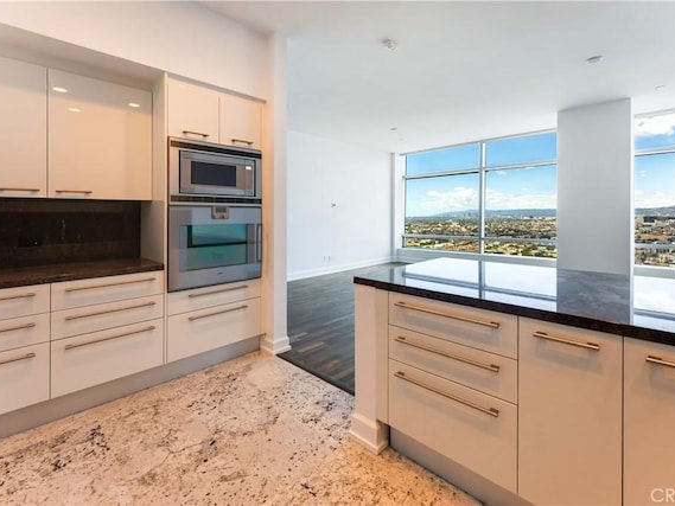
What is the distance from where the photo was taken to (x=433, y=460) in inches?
62.2

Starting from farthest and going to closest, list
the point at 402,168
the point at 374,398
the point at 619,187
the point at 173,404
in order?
the point at 402,168 > the point at 619,187 > the point at 173,404 > the point at 374,398

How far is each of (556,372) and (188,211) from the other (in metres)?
2.43

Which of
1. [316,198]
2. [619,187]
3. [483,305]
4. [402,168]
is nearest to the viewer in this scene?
[483,305]

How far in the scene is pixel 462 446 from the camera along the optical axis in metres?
1.40

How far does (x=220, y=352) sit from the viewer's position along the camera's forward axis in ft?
9.29

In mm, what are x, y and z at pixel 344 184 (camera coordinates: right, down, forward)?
(172, -1519, 7354)

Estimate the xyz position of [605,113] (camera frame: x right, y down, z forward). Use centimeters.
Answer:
(373, -195, 449)

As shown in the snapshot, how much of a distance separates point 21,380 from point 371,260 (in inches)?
268

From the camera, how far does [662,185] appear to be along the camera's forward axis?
4.98 meters

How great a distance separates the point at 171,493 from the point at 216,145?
224 centimetres

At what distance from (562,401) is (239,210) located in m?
2.45

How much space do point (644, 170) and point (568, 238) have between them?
1.77 m

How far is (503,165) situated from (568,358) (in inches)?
267

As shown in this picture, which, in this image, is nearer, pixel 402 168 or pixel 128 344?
pixel 128 344

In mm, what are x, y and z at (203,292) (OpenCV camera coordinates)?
(-1036, 304, 2637)

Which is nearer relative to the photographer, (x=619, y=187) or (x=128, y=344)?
(x=128, y=344)

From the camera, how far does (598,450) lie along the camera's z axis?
41.4 inches

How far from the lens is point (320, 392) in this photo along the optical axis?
7.74 feet

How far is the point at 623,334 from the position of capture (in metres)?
0.97

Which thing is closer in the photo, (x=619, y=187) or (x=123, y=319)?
(x=123, y=319)

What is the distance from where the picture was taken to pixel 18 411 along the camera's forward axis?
1.96 meters

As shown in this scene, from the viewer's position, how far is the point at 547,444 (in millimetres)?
1164
